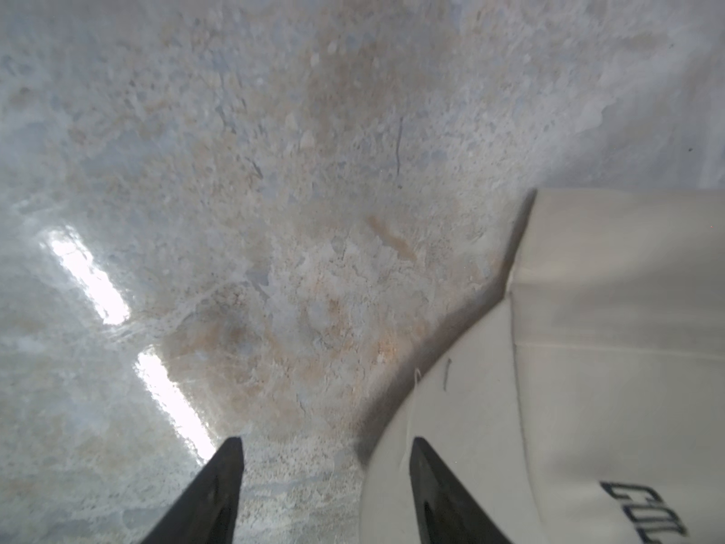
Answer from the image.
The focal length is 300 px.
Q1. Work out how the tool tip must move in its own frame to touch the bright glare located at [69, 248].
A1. 7.8 centimeters to the left / 5.4 centimeters up / 2.4 centimeters forward.

